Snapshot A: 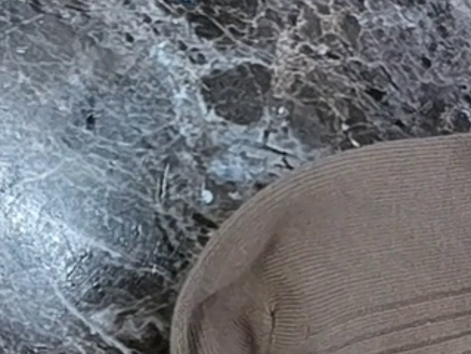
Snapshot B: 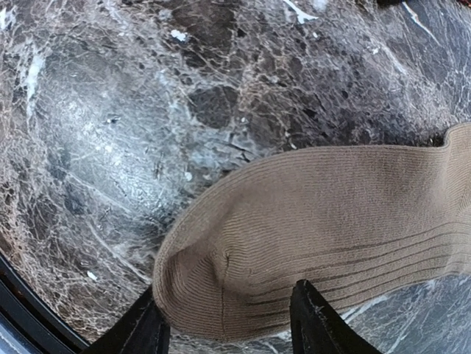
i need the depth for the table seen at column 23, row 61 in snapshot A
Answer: 12.0 centimetres
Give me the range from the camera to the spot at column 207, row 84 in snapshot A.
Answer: 12.4 centimetres
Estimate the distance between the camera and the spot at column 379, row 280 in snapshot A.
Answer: 13.0 centimetres
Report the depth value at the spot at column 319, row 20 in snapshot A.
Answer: 12.4 centimetres
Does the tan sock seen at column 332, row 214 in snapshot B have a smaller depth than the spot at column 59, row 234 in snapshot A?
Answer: yes
